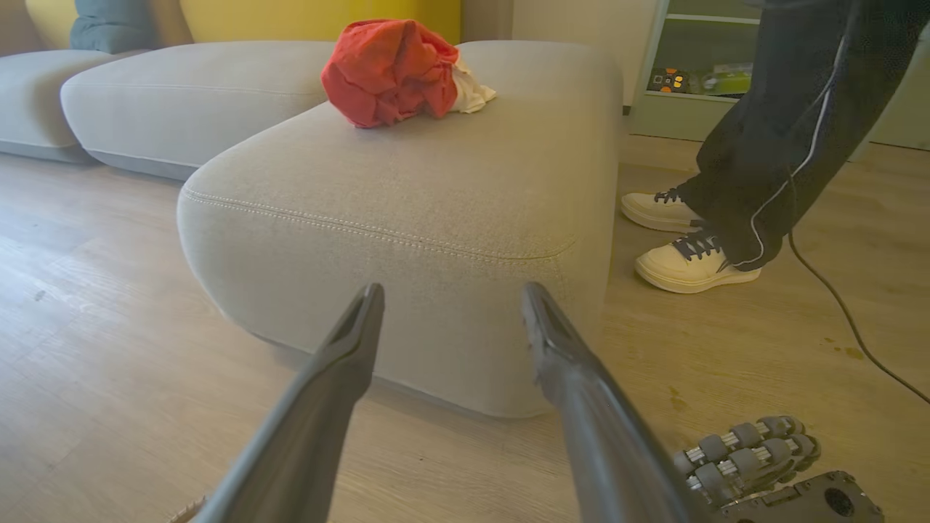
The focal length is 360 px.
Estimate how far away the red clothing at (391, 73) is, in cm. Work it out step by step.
True size: about 15.7 cm
Edge pixels: (322, 73), (451, 73)
Size in the image = 451 - 322 = 129 px
Distance = focal length * true size / size in the image = 360 * 15.7 / 129 = 43.8 cm
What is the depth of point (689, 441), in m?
0.513
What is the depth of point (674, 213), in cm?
88.4
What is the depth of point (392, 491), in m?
0.473
